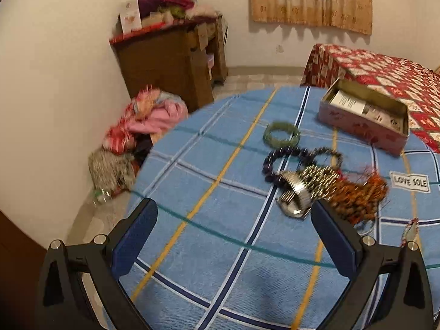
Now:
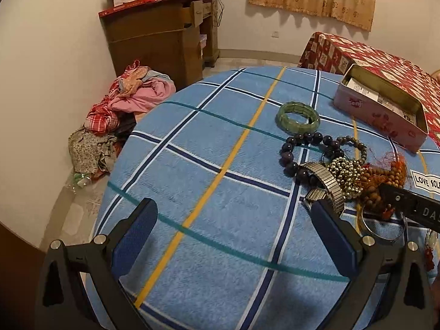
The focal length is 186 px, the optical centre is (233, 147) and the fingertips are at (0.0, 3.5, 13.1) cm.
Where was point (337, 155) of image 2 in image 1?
[311, 164]
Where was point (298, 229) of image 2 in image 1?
[271, 221]
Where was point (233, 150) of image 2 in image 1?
[226, 164]
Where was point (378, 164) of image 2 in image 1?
[352, 169]
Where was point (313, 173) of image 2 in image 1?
[285, 180]
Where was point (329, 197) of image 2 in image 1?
[297, 198]
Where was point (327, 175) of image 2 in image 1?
[298, 181]
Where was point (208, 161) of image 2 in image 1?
[207, 173]
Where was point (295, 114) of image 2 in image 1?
[280, 131]
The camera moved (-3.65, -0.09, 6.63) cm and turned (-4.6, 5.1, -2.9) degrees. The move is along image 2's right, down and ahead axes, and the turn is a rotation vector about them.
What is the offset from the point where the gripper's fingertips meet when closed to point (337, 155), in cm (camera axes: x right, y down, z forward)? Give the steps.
In image 1: (311, 164)
Lens distortion: too large to triangulate
Depth ≈ 19.9 cm
Right of the camera ≈ 12.5 cm
Down from the camera ≈ 1.0 cm
From the fingertips = (right, down, depth) − fingertips = (12.5, 1.0, 19.9) − (0.0, 3.5, 13.1) = (12.5, -2.5, 6.8) cm
Would the fingertips close on that exact spot? no
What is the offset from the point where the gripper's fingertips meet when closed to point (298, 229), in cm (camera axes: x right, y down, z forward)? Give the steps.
In image 1: (271, 221)
Lens distortion: too large to triangulate
Depth ≈ 14.8 cm
Right of the camera ≈ 5.9 cm
Down from the camera ≈ 7.4 cm
From the fingertips = (right, down, depth) − fingertips = (5.9, 7.4, 14.8) − (0.0, 3.5, 13.1) = (5.9, 3.9, 1.7) cm
Would the fingertips close on that exact spot? no
